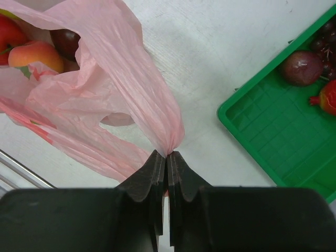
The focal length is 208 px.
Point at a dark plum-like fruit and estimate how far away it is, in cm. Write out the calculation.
Position in the image: (301, 68)
Edges: (289, 56), (315, 81)
Size in pixels = sqrt((315 - 289)^2 + (81 - 56)^2) = 36 px
Real size: about 5.8 cm
Distance = focal length * real size / size in pixels = 208 * 5.8 / 36 = 33.5 cm
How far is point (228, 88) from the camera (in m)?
0.38
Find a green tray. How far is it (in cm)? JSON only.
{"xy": [273, 141], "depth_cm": 39.2}
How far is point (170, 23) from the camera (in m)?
0.36
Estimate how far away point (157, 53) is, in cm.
37.1
